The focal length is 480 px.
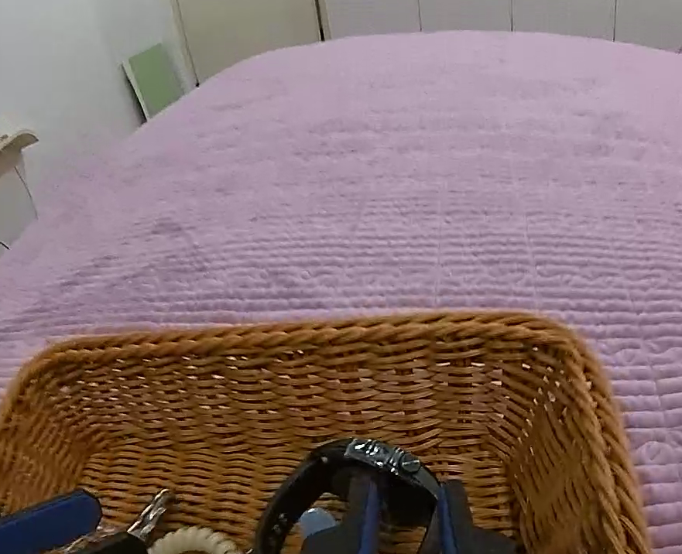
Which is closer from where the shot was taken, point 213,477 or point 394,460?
point 394,460

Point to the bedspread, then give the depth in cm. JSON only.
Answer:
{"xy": [488, 182], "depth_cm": 40.6}

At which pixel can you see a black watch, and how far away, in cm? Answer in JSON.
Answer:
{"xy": [372, 460], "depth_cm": 14.9}

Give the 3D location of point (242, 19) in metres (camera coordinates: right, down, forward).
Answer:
(-0.582, -1.451, 2.344)

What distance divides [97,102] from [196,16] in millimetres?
828

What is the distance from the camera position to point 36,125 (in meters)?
1.626

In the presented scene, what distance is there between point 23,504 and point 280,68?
96.6 centimetres

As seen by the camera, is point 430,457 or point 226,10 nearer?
point 430,457

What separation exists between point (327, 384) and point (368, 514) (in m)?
0.105

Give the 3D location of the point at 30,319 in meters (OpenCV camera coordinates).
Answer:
(-0.300, 0.024, 0.386)

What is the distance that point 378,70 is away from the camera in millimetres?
797

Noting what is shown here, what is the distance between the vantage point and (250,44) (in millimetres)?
2436

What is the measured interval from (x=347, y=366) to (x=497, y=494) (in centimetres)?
8.5

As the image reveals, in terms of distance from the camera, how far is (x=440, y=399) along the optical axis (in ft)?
0.639

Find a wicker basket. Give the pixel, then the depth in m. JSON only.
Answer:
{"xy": [295, 333], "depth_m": 0.200}

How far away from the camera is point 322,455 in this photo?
15.7 centimetres

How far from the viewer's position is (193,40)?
2475 millimetres

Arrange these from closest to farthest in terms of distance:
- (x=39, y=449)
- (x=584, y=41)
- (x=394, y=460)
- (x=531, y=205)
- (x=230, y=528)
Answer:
(x=394, y=460)
(x=230, y=528)
(x=39, y=449)
(x=531, y=205)
(x=584, y=41)

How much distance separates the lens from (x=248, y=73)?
1.009 m

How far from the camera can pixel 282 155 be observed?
526mm
